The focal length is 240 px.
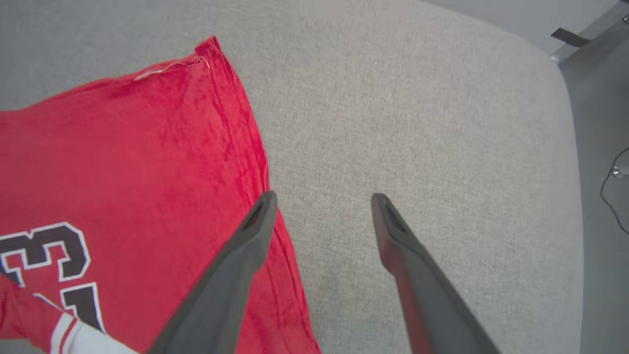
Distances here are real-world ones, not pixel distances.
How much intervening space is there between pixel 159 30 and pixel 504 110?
36.5cm

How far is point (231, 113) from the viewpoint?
0.700 feet

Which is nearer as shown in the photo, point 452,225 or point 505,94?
point 452,225

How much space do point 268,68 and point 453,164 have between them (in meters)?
0.199

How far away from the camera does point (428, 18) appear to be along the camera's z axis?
0.921 ft

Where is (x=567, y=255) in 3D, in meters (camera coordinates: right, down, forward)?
(0.243, 0.077, 0.219)

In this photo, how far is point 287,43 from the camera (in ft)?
0.798

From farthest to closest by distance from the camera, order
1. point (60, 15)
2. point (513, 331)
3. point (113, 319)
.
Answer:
point (60, 15)
point (513, 331)
point (113, 319)

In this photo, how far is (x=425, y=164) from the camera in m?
0.222

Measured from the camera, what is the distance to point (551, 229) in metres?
0.223

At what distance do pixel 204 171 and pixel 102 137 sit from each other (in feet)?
0.300

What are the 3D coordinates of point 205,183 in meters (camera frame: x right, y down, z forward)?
(-0.089, 0.007, 0.200)

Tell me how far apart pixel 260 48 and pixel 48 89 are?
0.197m

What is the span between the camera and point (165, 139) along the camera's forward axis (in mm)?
205

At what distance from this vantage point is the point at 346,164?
0.214 m

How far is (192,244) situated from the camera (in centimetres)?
18.8

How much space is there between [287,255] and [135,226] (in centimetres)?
12.2

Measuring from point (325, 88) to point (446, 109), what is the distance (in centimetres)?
12.4

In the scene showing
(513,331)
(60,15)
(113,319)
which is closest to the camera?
(113,319)

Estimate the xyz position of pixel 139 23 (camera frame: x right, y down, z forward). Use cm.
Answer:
(-17.4, -15.2, 23.5)

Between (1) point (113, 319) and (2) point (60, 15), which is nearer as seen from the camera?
(1) point (113, 319)

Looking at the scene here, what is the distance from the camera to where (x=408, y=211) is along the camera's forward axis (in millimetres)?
210

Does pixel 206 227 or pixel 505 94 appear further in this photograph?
pixel 505 94
